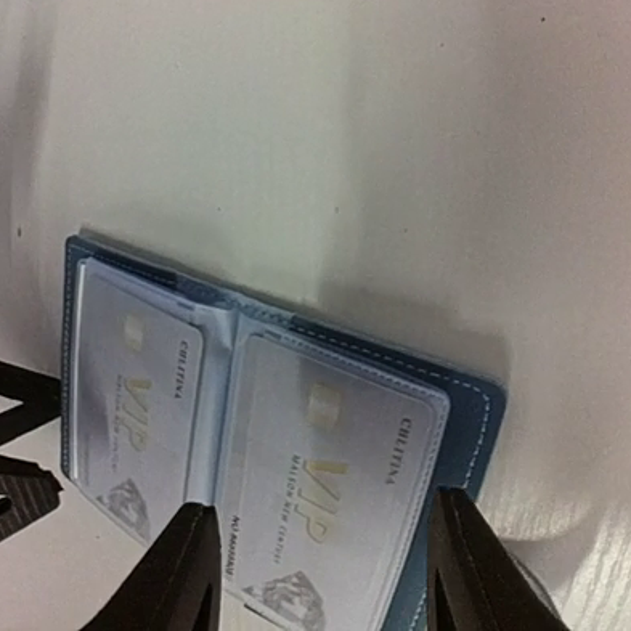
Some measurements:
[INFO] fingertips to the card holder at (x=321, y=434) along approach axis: 36 millimeters
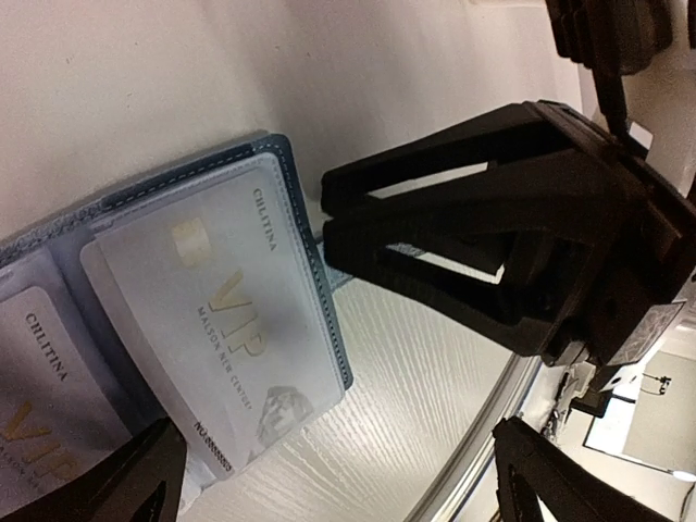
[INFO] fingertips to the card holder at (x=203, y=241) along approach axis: 24 millimeters
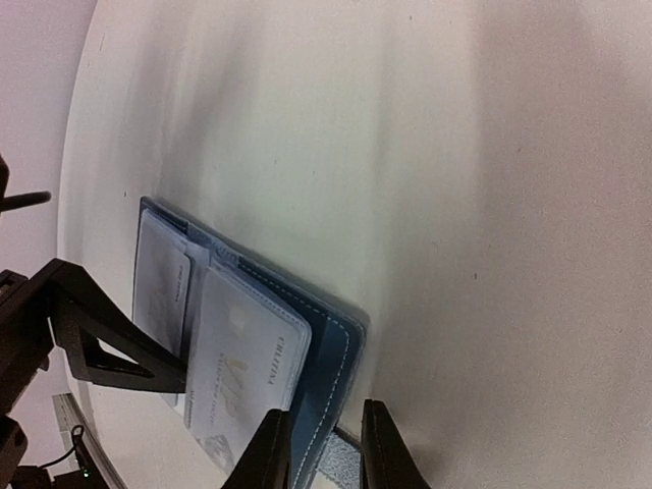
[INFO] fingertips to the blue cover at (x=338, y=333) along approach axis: 16 millimeters
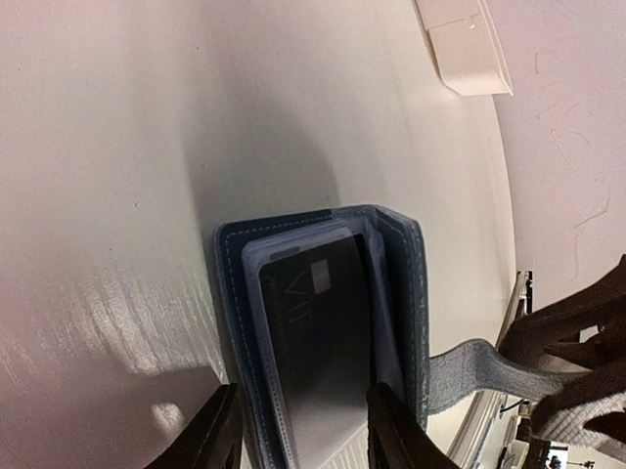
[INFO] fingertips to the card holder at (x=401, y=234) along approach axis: 16 millimeters
